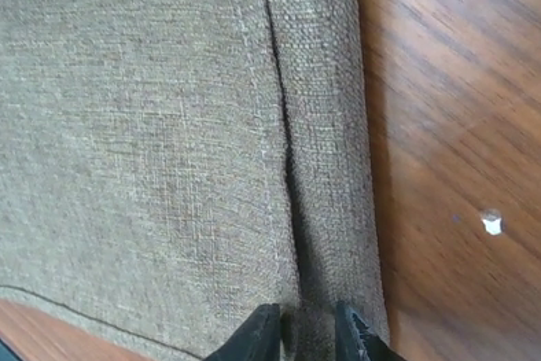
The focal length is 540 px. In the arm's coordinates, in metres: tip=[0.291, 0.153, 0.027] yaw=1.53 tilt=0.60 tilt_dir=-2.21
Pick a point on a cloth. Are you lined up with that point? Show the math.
Cloth: pixel (127, 91)
Where the gripper would land if it went straight down: (321, 297)
Error right in the image ≈ -0.070 m
Error up in the image ≈ 0.048 m
Image right, in the arm's axes = (cos(yaw), sin(yaw)) = (cos(1.53), sin(1.53)) = (0.041, 0.999)
Image up, in the arm's axes = (-sin(yaw), cos(yaw)) = (-0.999, 0.041)
Move = error right * image right + error up * image up = -0.070 * (0.041, 0.999) + 0.048 * (-0.999, 0.041) = (-0.051, -0.068) m
Goal = tip + move = (0.291, 0.153) + (-0.051, -0.068) = (0.240, 0.085) m
Length of the move = sqrt((-0.051)^2 + (-0.068)^2) = 0.085 m
Lined up (within 0.02 m)? 0.085 >= 0.02, so no
